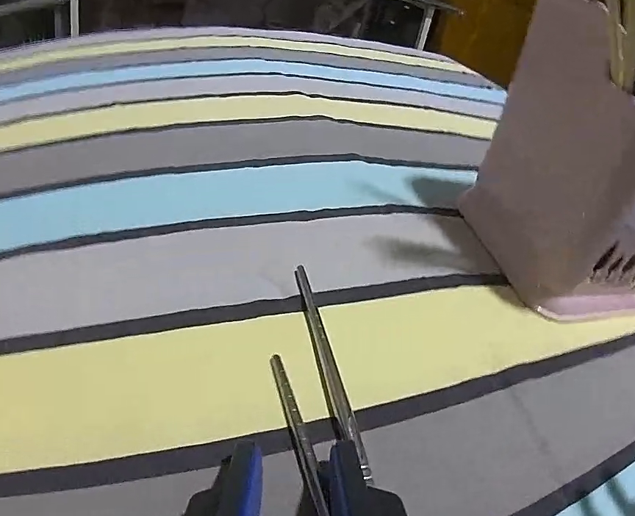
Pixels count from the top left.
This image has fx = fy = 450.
What's the camera's distance to the spot at pixel (145, 198), in mm?
206

Give me the depth of the spot at pixel (18, 469). Report lengths in mm.
100

The spot at pixel (41, 252) further away than the spot at pixel (327, 201)?
No

